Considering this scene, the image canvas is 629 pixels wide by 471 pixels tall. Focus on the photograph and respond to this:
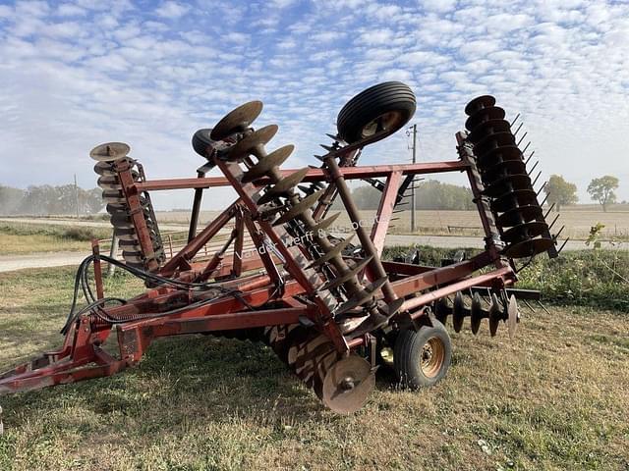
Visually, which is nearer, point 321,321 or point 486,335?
point 321,321

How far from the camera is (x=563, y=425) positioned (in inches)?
131

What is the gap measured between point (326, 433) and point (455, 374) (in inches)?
66.8

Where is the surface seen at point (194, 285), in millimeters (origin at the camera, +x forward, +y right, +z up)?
(3990, -1091, -450)

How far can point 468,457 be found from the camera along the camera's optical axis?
2975 millimetres

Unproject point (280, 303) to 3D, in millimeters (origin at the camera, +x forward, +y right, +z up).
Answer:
(4277, -329, -664)

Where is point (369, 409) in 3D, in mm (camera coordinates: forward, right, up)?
(3652, 452, -1447)

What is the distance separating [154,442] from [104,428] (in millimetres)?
526

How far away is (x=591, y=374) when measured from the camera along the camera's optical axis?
4262 millimetres

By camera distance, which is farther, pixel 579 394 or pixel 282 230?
pixel 579 394

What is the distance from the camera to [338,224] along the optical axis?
645 cm

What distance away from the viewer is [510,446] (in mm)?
3088

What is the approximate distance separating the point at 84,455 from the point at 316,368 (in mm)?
1758

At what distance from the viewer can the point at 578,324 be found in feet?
20.4

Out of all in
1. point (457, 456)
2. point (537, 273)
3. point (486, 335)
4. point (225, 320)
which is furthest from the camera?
point (537, 273)

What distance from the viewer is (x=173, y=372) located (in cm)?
462

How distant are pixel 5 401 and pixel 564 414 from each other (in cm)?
476

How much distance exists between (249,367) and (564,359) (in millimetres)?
3354

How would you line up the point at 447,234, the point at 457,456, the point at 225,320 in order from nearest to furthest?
the point at 457,456 → the point at 225,320 → the point at 447,234

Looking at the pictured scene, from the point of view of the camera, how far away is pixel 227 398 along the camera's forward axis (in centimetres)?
390

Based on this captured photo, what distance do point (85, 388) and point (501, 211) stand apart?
4.79 meters

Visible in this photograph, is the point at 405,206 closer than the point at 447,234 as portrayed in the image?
Yes

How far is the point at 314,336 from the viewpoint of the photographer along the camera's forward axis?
3850 millimetres
